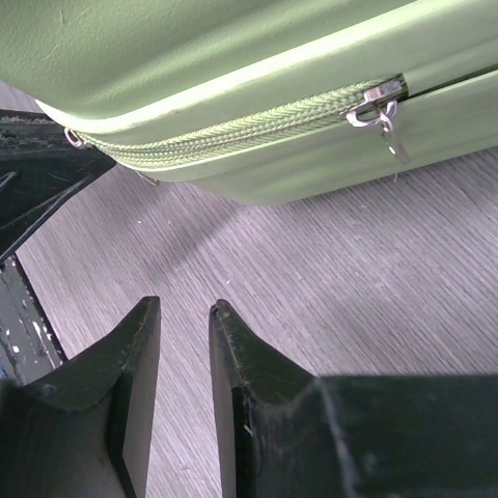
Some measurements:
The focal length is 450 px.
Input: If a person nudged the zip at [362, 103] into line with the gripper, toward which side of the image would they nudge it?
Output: left
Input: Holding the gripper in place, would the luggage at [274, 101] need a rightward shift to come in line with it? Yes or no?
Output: No.
